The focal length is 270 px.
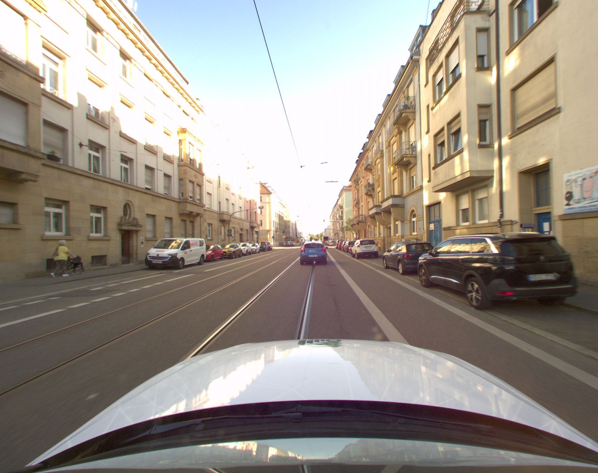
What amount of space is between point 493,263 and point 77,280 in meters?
15.3

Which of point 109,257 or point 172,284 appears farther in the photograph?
point 109,257

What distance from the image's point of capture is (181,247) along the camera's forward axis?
1740cm

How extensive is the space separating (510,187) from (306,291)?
8786 millimetres

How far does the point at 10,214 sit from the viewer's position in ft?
39.3

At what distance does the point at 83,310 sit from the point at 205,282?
4229 millimetres

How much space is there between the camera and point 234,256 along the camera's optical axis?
2745 cm

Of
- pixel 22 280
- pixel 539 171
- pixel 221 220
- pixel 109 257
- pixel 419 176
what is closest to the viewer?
pixel 539 171

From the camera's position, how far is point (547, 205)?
27.8 ft

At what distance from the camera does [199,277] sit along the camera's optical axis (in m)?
12.3

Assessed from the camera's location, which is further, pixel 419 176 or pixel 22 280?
pixel 419 176

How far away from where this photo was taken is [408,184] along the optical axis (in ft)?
68.9

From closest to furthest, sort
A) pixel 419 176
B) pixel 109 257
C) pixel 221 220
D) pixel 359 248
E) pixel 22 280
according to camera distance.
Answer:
pixel 22 280, pixel 109 257, pixel 419 176, pixel 359 248, pixel 221 220

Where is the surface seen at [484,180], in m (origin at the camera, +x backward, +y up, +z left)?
(-11.28, 2.45, -8.26)

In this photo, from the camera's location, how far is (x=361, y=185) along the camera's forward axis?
4331 centimetres

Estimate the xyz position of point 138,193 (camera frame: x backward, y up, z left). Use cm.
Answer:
(-1950, 296, 1120)

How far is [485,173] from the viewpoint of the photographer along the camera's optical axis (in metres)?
10.6

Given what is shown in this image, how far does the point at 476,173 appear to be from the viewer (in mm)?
10627

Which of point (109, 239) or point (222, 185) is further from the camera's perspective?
point (222, 185)

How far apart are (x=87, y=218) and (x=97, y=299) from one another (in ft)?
31.6

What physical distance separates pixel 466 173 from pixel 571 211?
4.22 meters

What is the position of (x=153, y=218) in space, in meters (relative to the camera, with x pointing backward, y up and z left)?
(-21.42, 1.39, 11.15)

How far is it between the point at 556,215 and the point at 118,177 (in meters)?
22.0
